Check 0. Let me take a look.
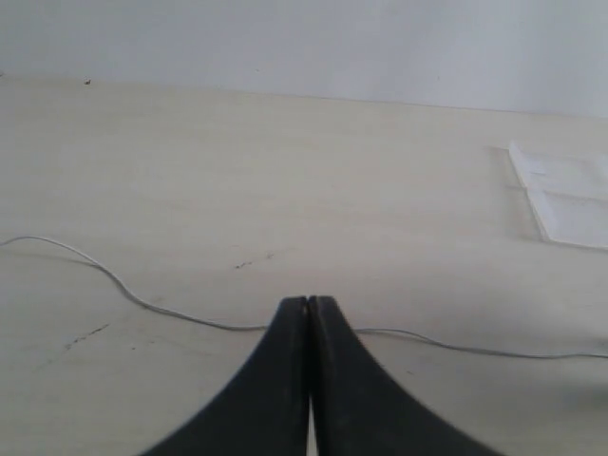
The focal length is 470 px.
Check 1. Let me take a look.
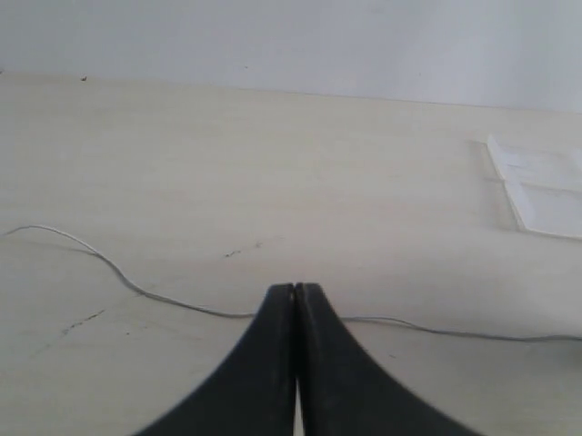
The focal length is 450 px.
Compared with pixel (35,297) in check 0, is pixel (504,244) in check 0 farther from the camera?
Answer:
Yes
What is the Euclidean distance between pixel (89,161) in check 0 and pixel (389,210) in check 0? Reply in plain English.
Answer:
It's about 308 mm.
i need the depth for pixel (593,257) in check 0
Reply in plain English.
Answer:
Roughly 426 mm.
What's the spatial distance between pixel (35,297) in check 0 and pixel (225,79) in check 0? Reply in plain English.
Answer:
Estimated: 403 mm.
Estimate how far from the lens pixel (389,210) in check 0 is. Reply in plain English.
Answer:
458 mm or so.
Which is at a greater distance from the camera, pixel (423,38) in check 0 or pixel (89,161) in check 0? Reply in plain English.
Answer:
Pixel (423,38) in check 0 is deeper.
